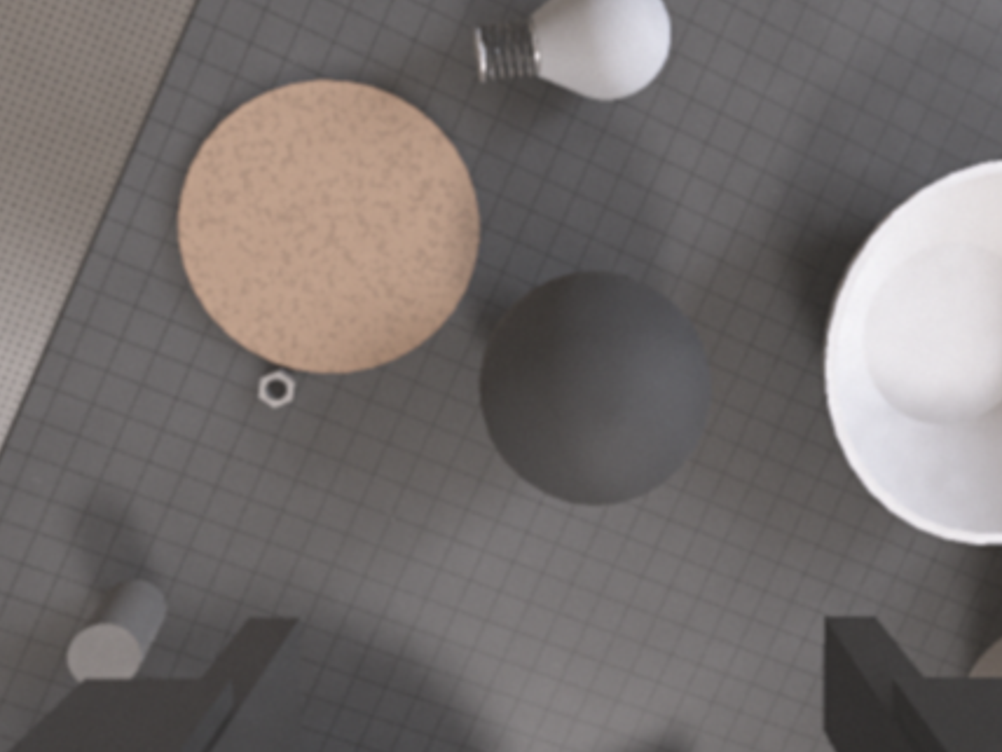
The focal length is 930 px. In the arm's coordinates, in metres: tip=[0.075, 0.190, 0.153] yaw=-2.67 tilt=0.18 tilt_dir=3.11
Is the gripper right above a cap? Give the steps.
Cap: at (118, 633)
Spot straight below the gripper: (494, 427)
Error right in the picture ≈ -0.105 m
Error up in the picture ≈ -0.059 m
Picture right, in the arm's axes = (cos(yaw), sin(yaw)) = (cos(-2.67), sin(-2.67)) = (-0.891, -0.454)
Picture up, in the arm's axes = (-sin(yaw), cos(yaw)) = (0.454, -0.891)
Move = error right × picture right + error up × picture up = -0.105 × (-0.891, -0.454) + (-0.059) × (0.454, -0.891) = (0.067, 0.100) m
New position = tip + move = (0.075, 0.190) + (0.067, 0.100) = (0.142, 0.290) m
Length of the move = √(0.067² + 0.100²) = 0.120 m
Lined up (within 0.02 m)? 0.120 ≥ 0.02, so no
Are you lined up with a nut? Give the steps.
Nut: at (277, 376)
Spot straight below the gripper: (494, 427)
Error right in the picture ≈ -0.062 m
Error up in the picture ≈ 0.008 m
Picture right, in the arm's axes = (cos(yaw), sin(yaw)) = (cos(-2.67), sin(-2.67)) = (-0.891, -0.454)
Picture up, in the arm's axes = (-sin(yaw), cos(yaw)) = (0.454, -0.891)
Move = error right × picture right + error up × picture up = -0.062 × (-0.891, -0.454) + 0.008 × (0.454, -0.891) = (0.059, 0.021) m
New position = tip + move = (0.075, 0.190) + (0.059, 0.021) = (0.134, 0.211) m
Length of the move = √(0.059² + 0.021²) = 0.063 m
Lined up (within 0.02 m)? 0.063 ≥ 0.02, so no
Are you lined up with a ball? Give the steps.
Ball: at (595, 387)
Spot straight below the gripper: (494, 427)
Error right in the picture ≈ 0.024 m
Error up in the picture ≈ 0.016 m
Picture right, in the arm's axes = (cos(yaw), sin(yaw)) = (cos(-2.67), sin(-2.67)) = (-0.891, -0.454)
Picture up, in the arm's axes = (-sin(yaw), cos(yaw)) = (0.454, -0.891)
Move = error right × picture right + error up × picture up = 0.024 × (-0.891, -0.454) + 0.016 × (0.454, -0.891) = (-0.014, -0.025) m
New position = tip + move = (0.075, 0.190) + (-0.014, -0.025) = (0.061, 0.165) m
Length of the move = √((-0.014)² + (-0.025)²) = 0.029 m
Lined up (within 0.02 m)? 0.029 ≥ 0.02, so no
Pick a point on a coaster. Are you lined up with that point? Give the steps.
Coaster: at (328, 226)
Spot straight below the gripper: (494, 427)
Error right in the picture ≈ -0.046 m
Error up in the picture ≈ 0.053 m
Picture right, in the arm's axes = (cos(yaw), sin(yaw)) = (cos(-2.67), sin(-2.67)) = (-0.891, -0.454)
Picture up, in the arm's axes = (-sin(yaw), cos(yaw)) = (0.454, -0.891)
Move = error right × picture right + error up × picture up = -0.046 × (-0.891, -0.454) + 0.053 × (0.454, -0.891) = (0.065, -0.026) m
New position = tip + move = (0.075, 0.190) + (0.065, -0.026) = (0.140, 0.164) m
Length of the move = √(0.065² + (-0.026)²) = 0.070 m
Lined up (within 0.02 m)? 0.070 ≥ 0.02, so no
